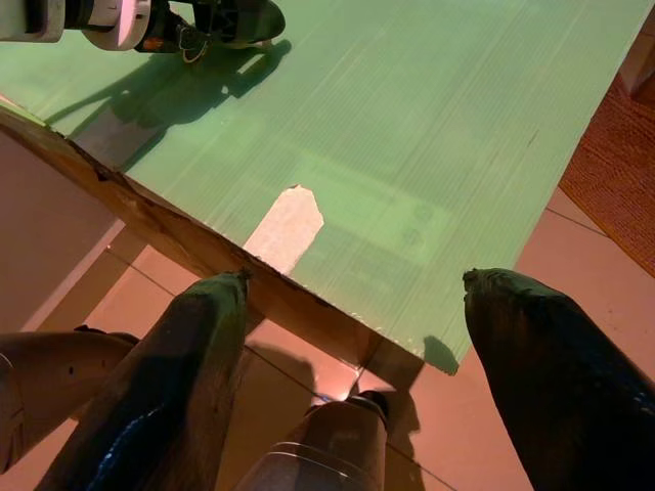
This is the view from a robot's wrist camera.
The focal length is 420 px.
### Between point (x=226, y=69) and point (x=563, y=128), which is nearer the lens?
Point (x=563, y=128)

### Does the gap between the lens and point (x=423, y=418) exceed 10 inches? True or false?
True

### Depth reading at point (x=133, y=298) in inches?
31.6 inches

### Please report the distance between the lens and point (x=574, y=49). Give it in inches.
10.2 inches

